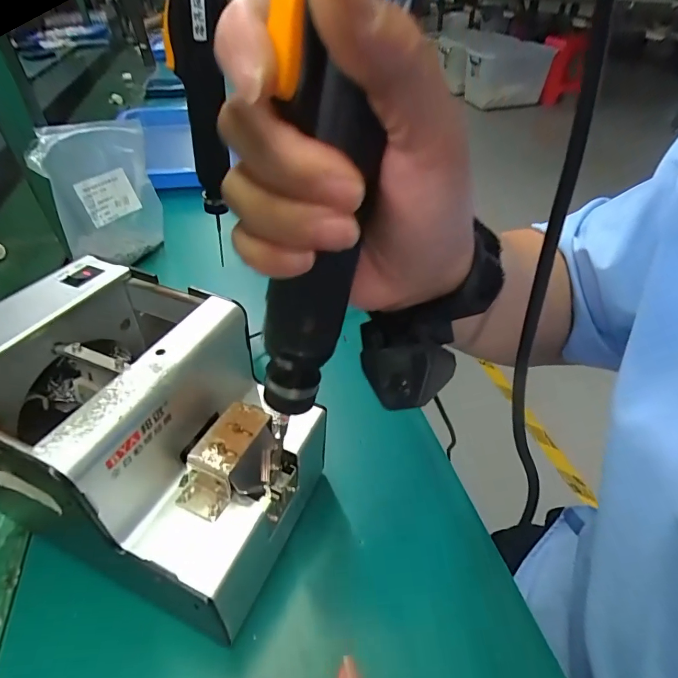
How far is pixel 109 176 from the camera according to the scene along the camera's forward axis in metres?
0.507

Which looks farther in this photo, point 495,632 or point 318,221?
point 495,632

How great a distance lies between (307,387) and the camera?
0.599ft

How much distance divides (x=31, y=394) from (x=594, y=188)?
1.525 ft

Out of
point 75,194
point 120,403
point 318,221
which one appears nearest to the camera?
point 318,221

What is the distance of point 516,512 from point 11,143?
0.865m

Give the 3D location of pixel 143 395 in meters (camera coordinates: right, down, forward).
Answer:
(-0.091, 0.026, 0.194)

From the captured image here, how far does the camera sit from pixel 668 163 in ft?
0.754

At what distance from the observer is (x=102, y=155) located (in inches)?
19.96

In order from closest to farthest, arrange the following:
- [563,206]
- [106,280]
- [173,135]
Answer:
[563,206], [106,280], [173,135]

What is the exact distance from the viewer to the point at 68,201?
1.553 ft

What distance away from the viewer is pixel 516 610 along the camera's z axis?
268 mm

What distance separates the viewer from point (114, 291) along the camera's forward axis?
0.268 metres

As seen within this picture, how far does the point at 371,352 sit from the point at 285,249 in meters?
0.067

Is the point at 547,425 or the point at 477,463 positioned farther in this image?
the point at 547,425

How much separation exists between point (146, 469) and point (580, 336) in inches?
11.59

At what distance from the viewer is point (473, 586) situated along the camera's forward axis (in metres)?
0.283

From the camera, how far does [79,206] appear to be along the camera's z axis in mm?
480

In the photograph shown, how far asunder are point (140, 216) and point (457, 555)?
0.526 meters

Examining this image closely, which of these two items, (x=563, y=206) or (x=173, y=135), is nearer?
(x=563, y=206)

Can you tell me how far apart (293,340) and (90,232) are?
0.455 meters

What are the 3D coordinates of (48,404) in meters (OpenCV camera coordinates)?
(-0.173, 0.039, 0.248)

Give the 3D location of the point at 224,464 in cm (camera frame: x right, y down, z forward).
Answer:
(-5.9, 6.5, 21.5)
